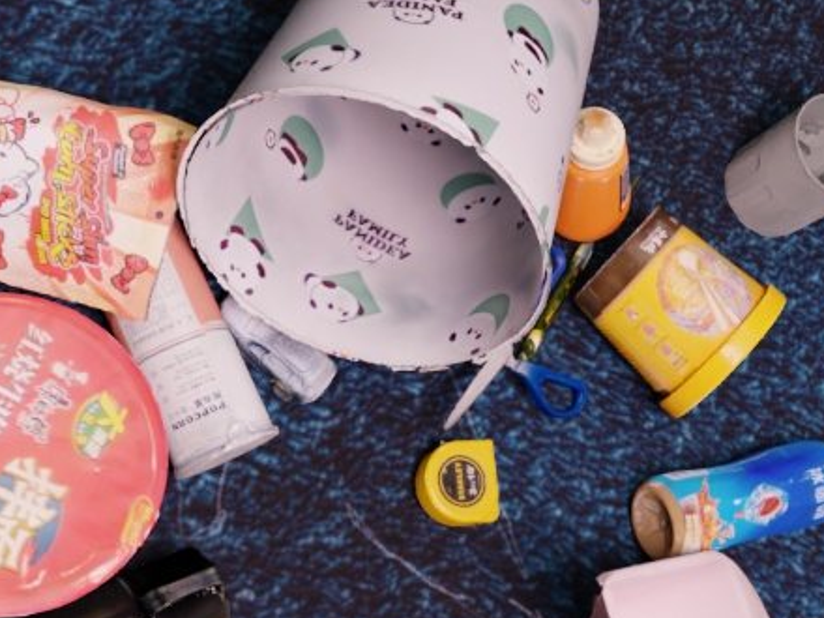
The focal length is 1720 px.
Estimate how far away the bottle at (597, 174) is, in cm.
120.8
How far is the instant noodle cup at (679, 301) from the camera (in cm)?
123.7
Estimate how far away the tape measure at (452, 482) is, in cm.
116.7
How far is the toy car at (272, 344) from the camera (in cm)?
113.6
